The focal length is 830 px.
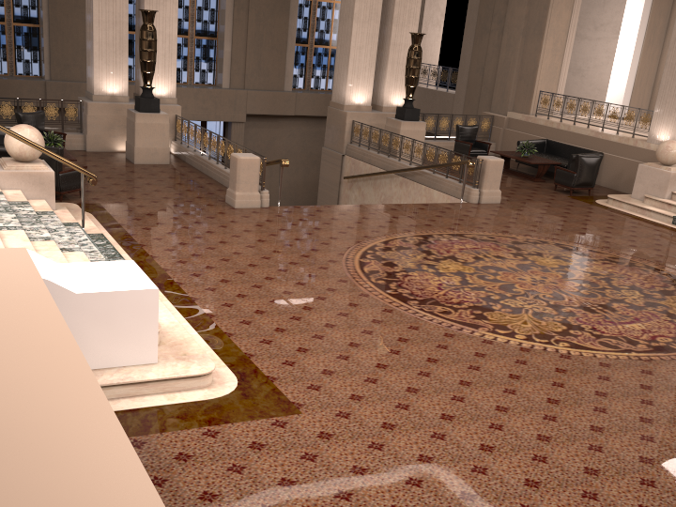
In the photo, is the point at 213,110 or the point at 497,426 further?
the point at 213,110

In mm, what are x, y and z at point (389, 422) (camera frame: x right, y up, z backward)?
(415, -1358, -6591)

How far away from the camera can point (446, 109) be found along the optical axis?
24.7 meters

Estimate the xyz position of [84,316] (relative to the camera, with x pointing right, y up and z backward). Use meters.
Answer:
(-2.01, -0.50, -6.49)

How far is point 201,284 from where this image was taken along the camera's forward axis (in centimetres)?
949

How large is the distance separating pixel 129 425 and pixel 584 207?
40.0ft

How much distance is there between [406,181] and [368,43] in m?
3.99

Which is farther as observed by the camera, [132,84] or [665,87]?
[132,84]

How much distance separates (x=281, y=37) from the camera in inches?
1012

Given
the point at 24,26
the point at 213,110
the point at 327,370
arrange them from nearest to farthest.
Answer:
the point at 327,370 → the point at 24,26 → the point at 213,110

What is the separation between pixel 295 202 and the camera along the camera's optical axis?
2780cm

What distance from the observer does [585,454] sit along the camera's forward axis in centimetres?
639

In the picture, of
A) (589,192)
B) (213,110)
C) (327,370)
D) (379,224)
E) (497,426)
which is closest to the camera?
(497,426)

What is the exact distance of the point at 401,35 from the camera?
20.0m

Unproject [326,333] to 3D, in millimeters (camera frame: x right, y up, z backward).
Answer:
(-119, -817, -8373)

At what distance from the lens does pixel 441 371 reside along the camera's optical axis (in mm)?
7724

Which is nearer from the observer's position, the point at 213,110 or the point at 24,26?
the point at 24,26

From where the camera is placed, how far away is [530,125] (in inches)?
830

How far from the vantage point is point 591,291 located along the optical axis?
10.8 m

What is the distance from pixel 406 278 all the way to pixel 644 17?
1602 centimetres

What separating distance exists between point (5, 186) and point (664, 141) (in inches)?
515

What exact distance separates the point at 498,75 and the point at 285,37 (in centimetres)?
695

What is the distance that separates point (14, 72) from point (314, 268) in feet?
52.6
